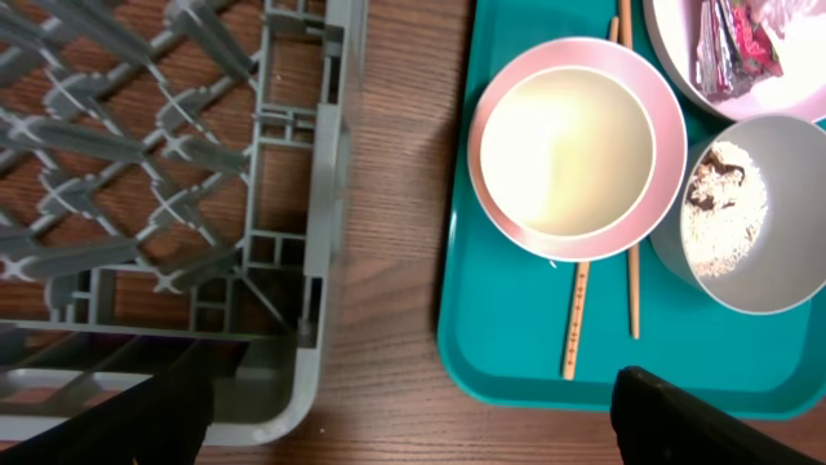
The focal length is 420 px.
**left or right of the jaws: the rice bowl at (736, 220)
1: right 2: left**
1

**How far in front of the end effector tip, along its axis, is the rice bowl at (736, 220)?
1: 4.5 inches 2: 7.6 inches 3: 12.9 inches 4: 22.0 inches**
2

